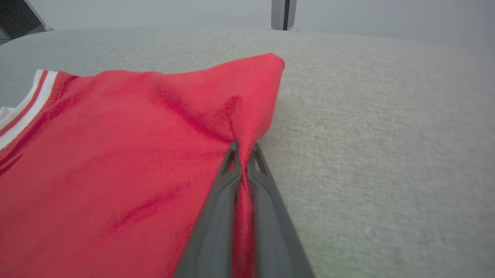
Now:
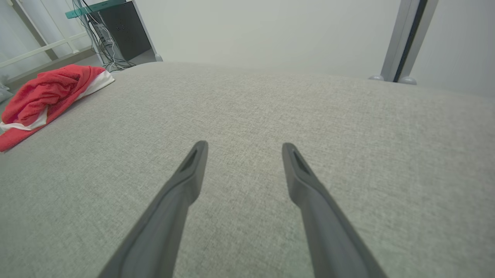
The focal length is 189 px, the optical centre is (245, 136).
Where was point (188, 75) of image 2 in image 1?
[64, 41]
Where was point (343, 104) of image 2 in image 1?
[197, 48]
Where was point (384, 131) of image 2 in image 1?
[218, 63]
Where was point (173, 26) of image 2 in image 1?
out of view
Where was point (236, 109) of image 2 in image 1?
[103, 64]
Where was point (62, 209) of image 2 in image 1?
out of view
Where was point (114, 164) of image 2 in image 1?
out of view
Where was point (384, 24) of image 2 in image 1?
out of view
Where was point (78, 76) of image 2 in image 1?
out of view
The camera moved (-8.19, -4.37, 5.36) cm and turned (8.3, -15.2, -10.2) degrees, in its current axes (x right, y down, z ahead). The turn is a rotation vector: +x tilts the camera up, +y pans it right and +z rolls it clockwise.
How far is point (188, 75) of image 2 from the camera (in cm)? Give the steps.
Same point in image 1: (64, 41)
Lens distortion: too large to triangulate
Depth by eye ≈ 34.5 cm
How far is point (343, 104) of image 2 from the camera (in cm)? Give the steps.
Same point in image 1: (197, 48)
Lens distortion: small
With the camera's turn undone = (197, 48) rotated by (-8.3, 15.2, 10.2) degrees = (262, 79)
Shift in x = 262 − 343 = -81 px
Pixels from centre = 262 − 245 = 17 px
Depth = (focal length × move right − pixels from centre × move ahead) ÷ shift = (189 × (-8.19) − 17 × 5.36) ÷ (-81) = (-1547.91 − 91.12) ÷ (-81) = -1639.03 ÷ (-81) = 20.2 cm
